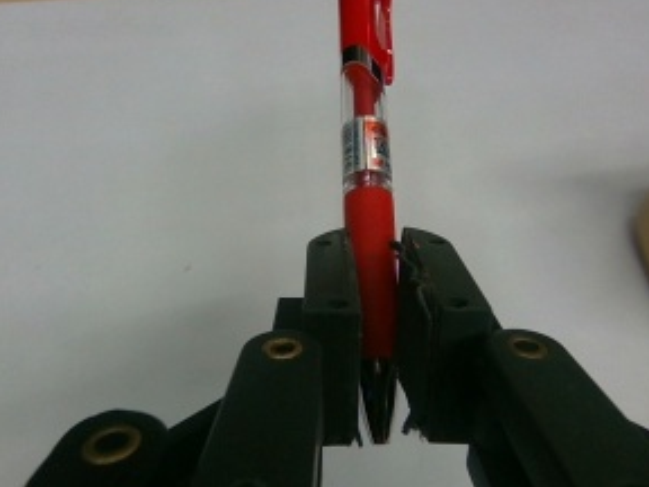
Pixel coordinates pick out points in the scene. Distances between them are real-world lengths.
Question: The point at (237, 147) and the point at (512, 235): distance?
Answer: distance from the point at (237, 147) to the point at (512, 235) is roughly 12.8 centimeters

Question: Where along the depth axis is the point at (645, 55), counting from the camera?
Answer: Along the camera's viewing axis, the point at (645, 55) is 29.4 centimeters out.

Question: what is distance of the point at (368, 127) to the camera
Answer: In this image, the depth of the point at (368, 127) is roughly 11.9 centimeters.

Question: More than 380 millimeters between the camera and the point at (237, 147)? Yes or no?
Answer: No

